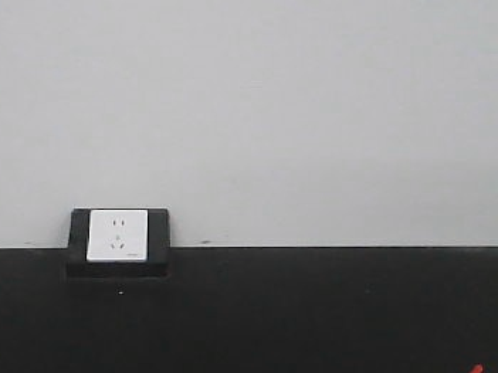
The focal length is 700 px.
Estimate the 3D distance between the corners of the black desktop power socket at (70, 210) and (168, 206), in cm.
14.9
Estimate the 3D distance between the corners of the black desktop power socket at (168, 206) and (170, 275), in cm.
11.7
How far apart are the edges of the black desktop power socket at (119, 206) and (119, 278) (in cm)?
11.3
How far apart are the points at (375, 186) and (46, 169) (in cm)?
49.4
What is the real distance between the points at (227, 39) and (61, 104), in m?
0.25
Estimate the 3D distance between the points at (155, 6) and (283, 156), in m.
0.28
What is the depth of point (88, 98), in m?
0.99
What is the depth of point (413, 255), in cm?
109.4
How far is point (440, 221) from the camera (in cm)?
109.1
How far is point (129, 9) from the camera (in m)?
0.94
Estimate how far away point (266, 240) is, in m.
1.09
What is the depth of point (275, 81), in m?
0.98
